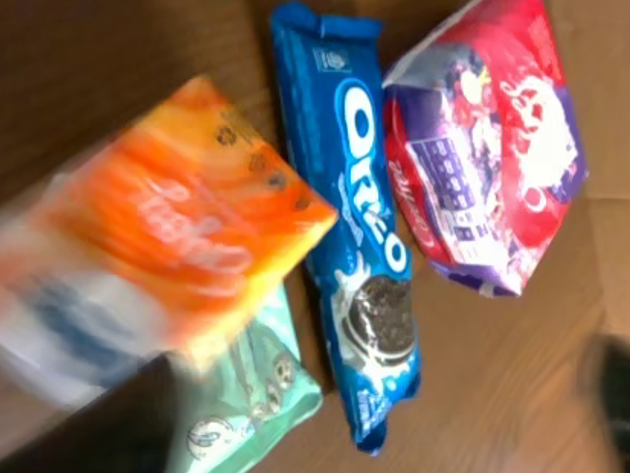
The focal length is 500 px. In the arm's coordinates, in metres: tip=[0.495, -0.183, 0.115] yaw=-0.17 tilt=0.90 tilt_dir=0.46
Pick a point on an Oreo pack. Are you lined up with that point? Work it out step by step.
Oreo pack: at (359, 261)
Where the gripper would land if lowered straight down: (146, 311)
Offset right in the image ≈ 0.071 m
Offset up in the image ≈ 0.017 m
Image right, in the arm's axes = (cos(yaw), sin(yaw)) = (cos(-0.17), sin(-0.17)) = (0.986, -0.169)
Image up, in the arm's axes = (-sin(yaw), cos(yaw)) = (0.169, 0.986)
Move = offset right × image right + offset up × image up = 0.071 × (0.986, -0.169) + 0.017 × (0.169, 0.986) = (0.073, 0.005) m
Target = tip + move = (0.495, -0.183) + (0.073, 0.005) = (0.568, -0.178) m
Distance to move = √(0.073² + 0.005²) = 0.073 m
Lined up (within 0.02 m)? 0.073 ≥ 0.02, so no
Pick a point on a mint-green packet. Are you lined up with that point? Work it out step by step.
Mint-green packet: at (253, 397)
Where the gripper would land if lowered straight down: (146, 311)
Offset right in the image ≈ 0.028 m
Offset up in the image ≈ -0.030 m
Image right, in the arm's axes = (cos(yaw), sin(yaw)) = (cos(-0.17), sin(-0.17)) = (0.986, -0.169)
Image up, in the arm's axes = (-sin(yaw), cos(yaw)) = (0.169, 0.986)
Move = offset right × image right + offset up × image up = 0.028 × (0.986, -0.169) + (-0.030) × (0.169, 0.986) = (0.023, -0.034) m
Target = tip + move = (0.495, -0.183) + (0.023, -0.034) = (0.518, -0.217) m
Distance to move = √(0.023² + (-0.034)²) = 0.041 m
Lined up (within 0.02 m)? 0.041 ≥ 0.02, so no
